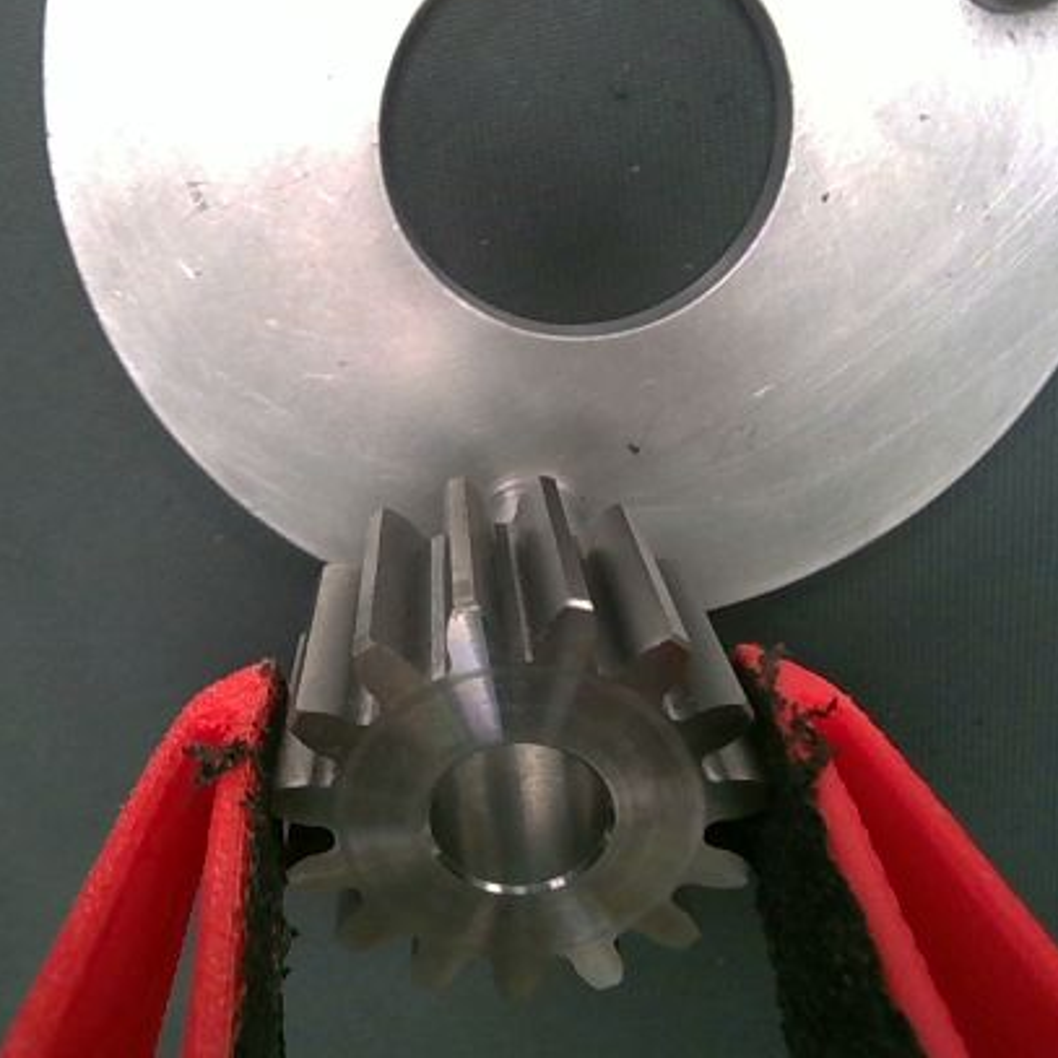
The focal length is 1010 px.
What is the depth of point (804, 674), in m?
0.09
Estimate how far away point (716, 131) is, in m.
0.13
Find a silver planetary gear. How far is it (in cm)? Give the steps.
Position in the image: (518, 747)
Opposite edges: (292, 699), (758, 776)
Apparent size = √((758 - 292)² + (776 - 699)²) = 472 px
Physical size ≈ 3.9 cm
Distance = focal length · physical size / apparent size = 1010 · 3.9 / 472 = 8.3 cm
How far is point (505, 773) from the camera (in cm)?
8.3
